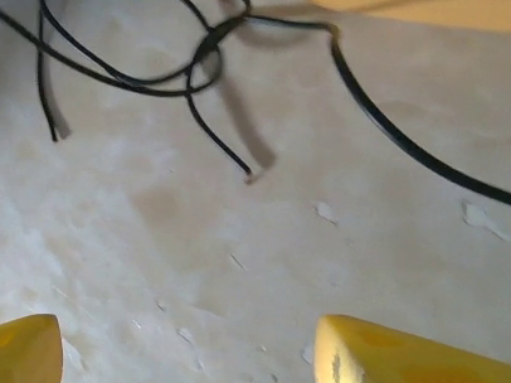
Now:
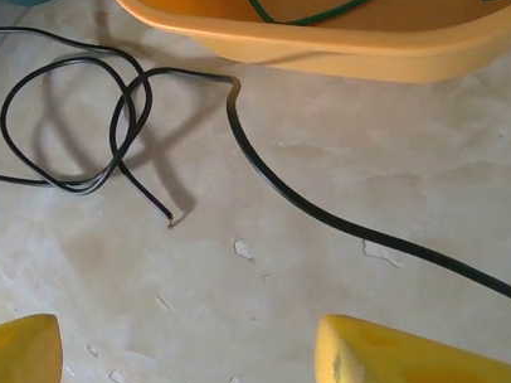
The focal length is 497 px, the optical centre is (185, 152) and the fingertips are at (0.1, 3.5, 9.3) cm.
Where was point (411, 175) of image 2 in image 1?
out of view
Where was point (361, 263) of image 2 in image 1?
[461, 233]
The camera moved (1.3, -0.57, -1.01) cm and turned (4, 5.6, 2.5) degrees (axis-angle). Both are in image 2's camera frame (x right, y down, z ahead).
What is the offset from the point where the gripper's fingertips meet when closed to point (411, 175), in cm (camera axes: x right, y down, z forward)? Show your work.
Same point in image 1: out of view, so can't triangulate
Depth ≈ 18.4 cm
Right of the camera = (x − centre x) × depth ÷ focal length = (411 − 185) × 18.4 ÷ 497 = 8.4 cm
Down from the camera = (y − centre y) × depth ÷ focal length = (175 − 152) × 18.4 ÷ 497 = 0.9 cm
From the fingertips = (right, down, depth) − fingertips = (8.4, 0.9, 18.4) − (0.1, 3.5, 9.3) = (8.3, -2.6, 9.1) cm
Between the fingers? no
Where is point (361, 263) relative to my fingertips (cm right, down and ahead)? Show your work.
Same point in image 1: (461, 233)
Lens distortion: small
With the camera's turn undone = (461, 233) rotated by (-4, -5.6, -2.5) degrees = (407, 254)
Shift in x = 407 − 361 = 46 px
Pixels from centre = 407 − 185 = 222 px
Depth = (focal length × move right − pixels from centre × move ahead) ÷ shift = (497 × 1.3 − 222 × (-1.01)) ÷ 46 = (646.1 − (-224.22)) ÷ 46 = 870.32 ÷ 46 = 18.9 cm
Right of the camera = (x − centre x) × depth ÷ focal length = (361 − 185) × 18.9 ÷ 497 = 6.7 cm
Down from the camera = (y − centre y) × depth ÷ focal length = (263 − 152) × 18.9 ÷ 497 = 4.2 cm
From the fingertips = (right, down, depth) − fingertips = (6.7, 4.2, 18.9) − (0.1, 3.5, 9.3) = (6.6, 0.7, 9.6) cm
Between the fingers? no
